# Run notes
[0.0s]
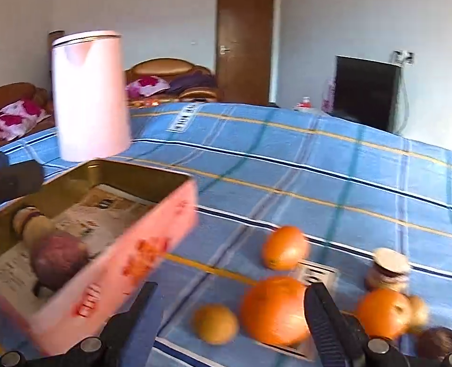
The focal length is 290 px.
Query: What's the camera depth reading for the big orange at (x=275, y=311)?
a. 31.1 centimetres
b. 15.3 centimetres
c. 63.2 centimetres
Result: b.
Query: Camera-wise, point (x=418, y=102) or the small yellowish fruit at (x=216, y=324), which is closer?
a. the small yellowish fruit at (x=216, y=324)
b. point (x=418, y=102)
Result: a.
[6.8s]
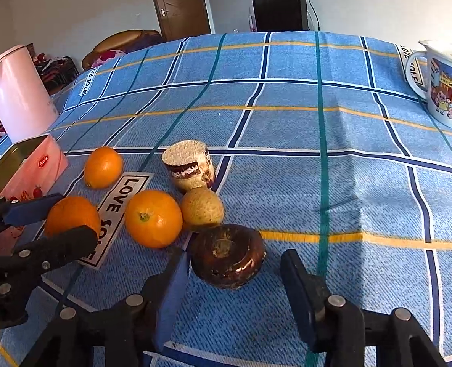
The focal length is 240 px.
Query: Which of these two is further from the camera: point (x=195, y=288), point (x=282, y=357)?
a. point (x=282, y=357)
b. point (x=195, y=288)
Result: b.
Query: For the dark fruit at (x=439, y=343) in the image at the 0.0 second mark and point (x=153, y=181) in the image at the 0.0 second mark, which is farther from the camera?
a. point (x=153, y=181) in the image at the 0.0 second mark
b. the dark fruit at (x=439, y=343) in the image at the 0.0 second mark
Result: a.
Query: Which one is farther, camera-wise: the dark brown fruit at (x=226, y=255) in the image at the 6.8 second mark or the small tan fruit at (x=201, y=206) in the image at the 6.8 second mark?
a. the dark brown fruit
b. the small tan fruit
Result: b.
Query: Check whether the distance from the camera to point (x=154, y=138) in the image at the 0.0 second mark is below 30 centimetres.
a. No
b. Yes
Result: a.
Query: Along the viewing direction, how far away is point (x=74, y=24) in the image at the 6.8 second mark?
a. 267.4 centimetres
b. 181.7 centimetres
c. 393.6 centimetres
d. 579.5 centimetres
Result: a.
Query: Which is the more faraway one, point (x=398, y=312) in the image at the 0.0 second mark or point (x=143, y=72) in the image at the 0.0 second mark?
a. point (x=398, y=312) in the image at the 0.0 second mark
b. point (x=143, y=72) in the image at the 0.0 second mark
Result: b.
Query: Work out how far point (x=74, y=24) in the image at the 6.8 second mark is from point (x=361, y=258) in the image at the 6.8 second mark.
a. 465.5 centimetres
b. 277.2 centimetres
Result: a.
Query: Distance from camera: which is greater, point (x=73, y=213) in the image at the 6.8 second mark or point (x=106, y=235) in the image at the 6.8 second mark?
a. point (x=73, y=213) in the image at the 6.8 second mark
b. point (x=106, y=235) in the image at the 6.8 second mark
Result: b.
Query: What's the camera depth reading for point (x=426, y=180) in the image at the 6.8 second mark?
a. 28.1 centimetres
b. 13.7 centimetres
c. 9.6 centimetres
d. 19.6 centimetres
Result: b.
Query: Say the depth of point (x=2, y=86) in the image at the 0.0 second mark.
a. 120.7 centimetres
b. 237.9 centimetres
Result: b.
